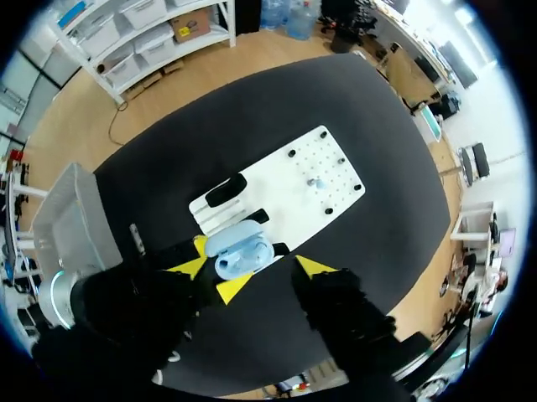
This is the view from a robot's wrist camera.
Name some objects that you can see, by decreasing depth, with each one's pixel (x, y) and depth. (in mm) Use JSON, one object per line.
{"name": "brown cardboard box", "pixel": [149, 80], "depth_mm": 1060}
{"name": "brown cardboard box", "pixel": [134, 91], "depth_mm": 1049}
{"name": "white pegboard", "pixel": [303, 186], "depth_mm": 299}

